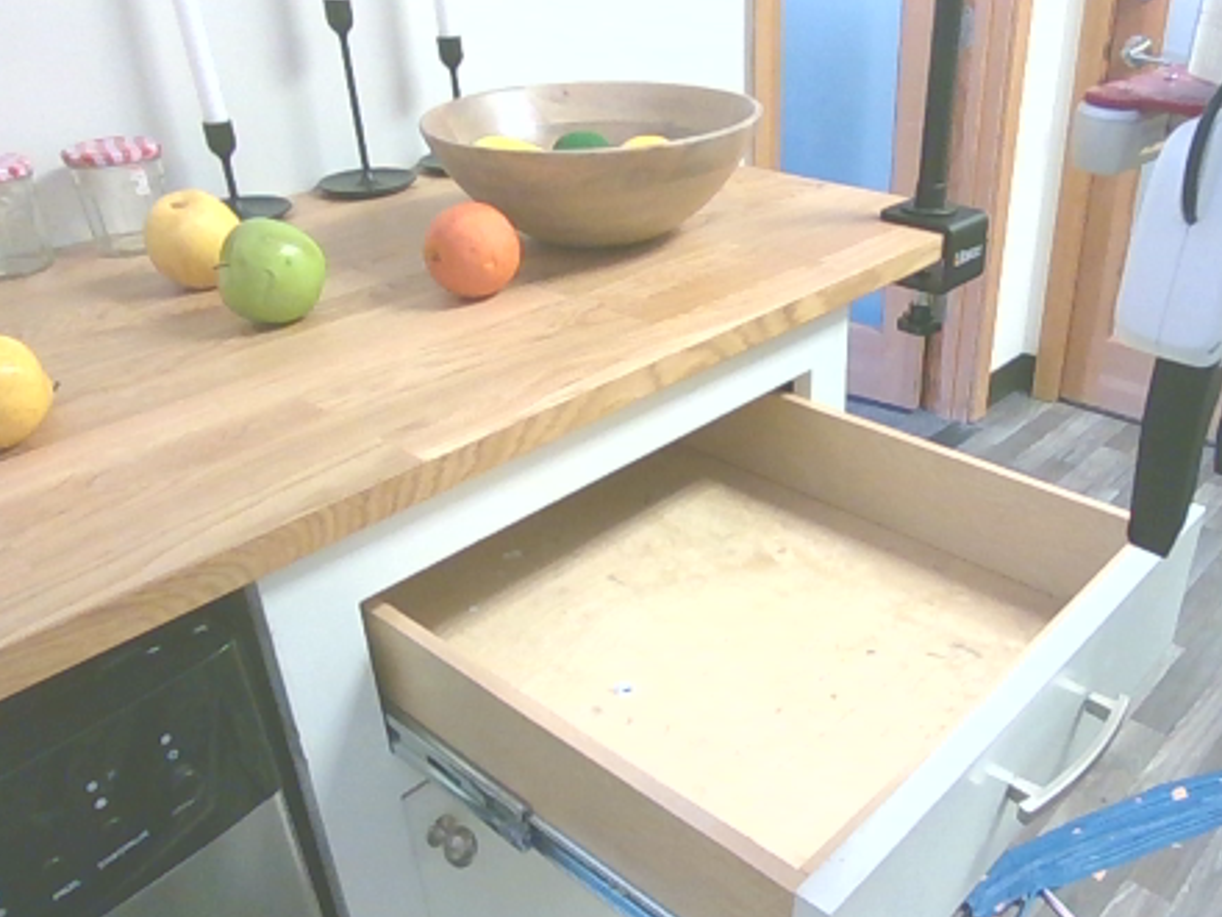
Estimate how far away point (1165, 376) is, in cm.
40.5
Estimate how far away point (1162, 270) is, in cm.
35.4
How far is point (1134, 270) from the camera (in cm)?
36.0
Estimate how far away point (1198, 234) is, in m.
0.34
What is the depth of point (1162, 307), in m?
0.36
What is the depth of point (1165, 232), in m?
0.35
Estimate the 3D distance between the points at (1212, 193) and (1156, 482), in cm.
13.1
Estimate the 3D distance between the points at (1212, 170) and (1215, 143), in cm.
0.9
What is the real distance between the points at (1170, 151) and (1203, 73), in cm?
6.3
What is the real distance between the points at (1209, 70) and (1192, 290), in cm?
9.2
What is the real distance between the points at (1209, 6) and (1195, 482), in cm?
17.4
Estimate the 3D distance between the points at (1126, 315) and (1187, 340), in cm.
2.1
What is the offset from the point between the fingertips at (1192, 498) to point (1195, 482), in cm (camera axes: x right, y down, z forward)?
-2.1, -0.8, -5.1
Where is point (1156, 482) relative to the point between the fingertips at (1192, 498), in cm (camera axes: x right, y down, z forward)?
-3.5, -0.8, -4.6
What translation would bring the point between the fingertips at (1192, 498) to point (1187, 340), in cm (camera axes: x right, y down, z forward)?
-5.4, -5.5, -12.0
